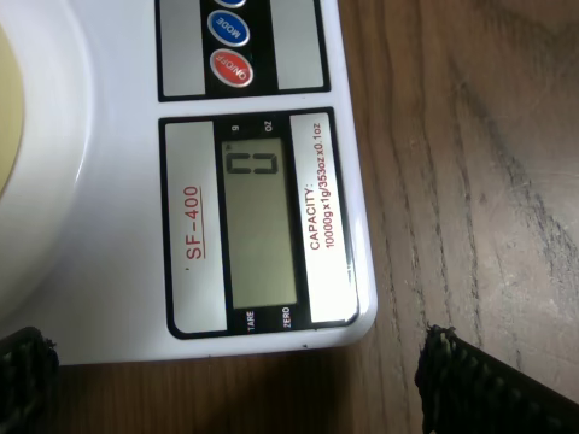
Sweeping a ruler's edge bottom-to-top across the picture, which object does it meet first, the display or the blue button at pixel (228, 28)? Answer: the display
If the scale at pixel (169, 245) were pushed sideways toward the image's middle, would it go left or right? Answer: right
